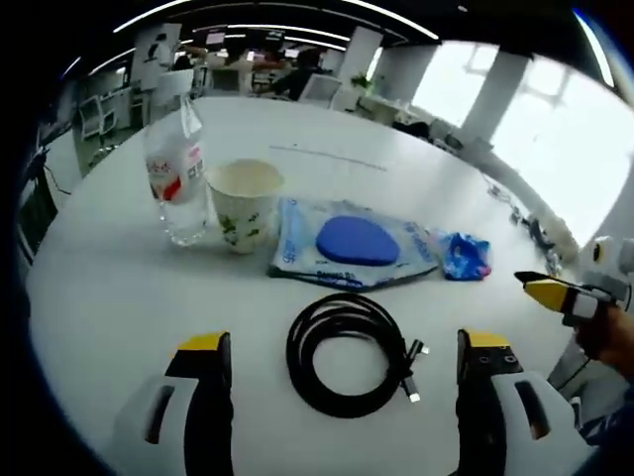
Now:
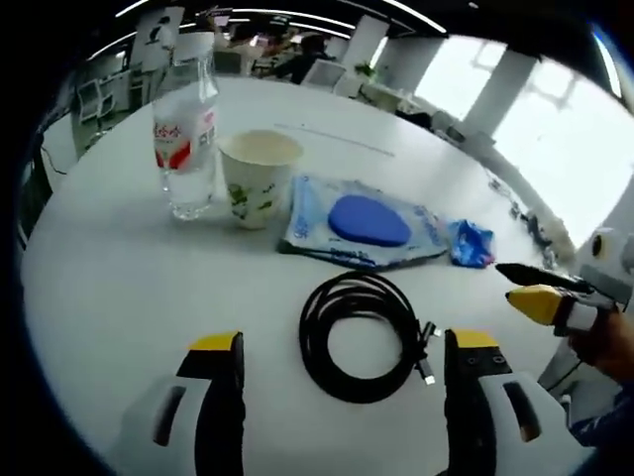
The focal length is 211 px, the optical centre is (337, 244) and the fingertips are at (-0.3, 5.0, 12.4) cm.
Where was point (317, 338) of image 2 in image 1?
[303, 357]
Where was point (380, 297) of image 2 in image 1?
[367, 317]
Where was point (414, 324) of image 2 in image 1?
[400, 343]
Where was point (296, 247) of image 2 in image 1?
[284, 271]
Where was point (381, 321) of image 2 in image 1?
[368, 341]
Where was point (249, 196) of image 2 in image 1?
[237, 225]
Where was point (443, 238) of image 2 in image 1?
[433, 254]
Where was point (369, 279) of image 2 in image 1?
[356, 299]
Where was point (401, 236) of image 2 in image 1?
[390, 254]
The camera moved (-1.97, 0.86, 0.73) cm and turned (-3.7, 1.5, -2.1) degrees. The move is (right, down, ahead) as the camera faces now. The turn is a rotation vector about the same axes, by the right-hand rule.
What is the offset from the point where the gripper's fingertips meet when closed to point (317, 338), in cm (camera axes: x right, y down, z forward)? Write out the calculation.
Match in image 1: (303, 357)
Lens distortion: too large to triangulate
Estimated depth ≈ 14.7 cm
Right of the camera ≈ -1.5 cm
Down from the camera ≈ 7.1 cm
From the fingertips = (right, down, depth) - fingertips = (-1.5, 7.1, 14.7) - (-0.3, 5.0, 12.4) = (-1.2, 2.1, 2.3) cm
Would the fingertips close on that exact spot? no
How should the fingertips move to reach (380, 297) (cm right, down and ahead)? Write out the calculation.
Match in image 1: (367, 317)
Lens distortion: small
Corrected for the turn = (367, 317) rotated by (3.7, -1.5, 2.1) degrees = (358, 303)
Parallax in x = 358 - 380 = -22 px
Pixels from centre = 358 - 337 = 21 px
Depth = (focal length × move right - pixels from centre × move ahead) / parallax = (211 × (-1.97) - 21 × 0.73) / (-22) = (-415.67 - 15.33) / (-22) = -431 / (-22) = 19.6 cm
Right of the camera ≈ 4.2 cm
Down from the camera ≈ 5.1 cm
From the fingertips = (right, down, depth) - fingertips = (4.2, 5.1, 19.6) - (-0.3, 5.0, 12.4) = (4.5, 0.1, 7.2) cm
Would the fingertips close on that exact spot? no
